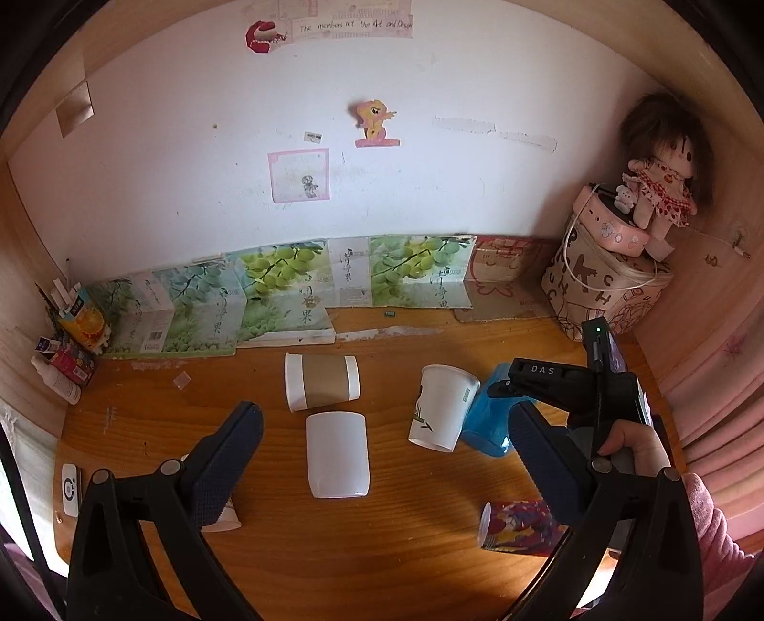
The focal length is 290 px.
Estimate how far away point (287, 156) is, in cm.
28.1
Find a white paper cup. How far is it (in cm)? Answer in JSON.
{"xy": [442, 406], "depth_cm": 28.9}
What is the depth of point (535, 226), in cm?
39.2
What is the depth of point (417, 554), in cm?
23.7
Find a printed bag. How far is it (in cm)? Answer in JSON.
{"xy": [608, 283], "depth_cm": 30.8}
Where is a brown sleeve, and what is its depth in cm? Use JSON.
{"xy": [321, 381], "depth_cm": 30.8}
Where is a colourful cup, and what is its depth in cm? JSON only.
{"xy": [518, 526], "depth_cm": 20.4}
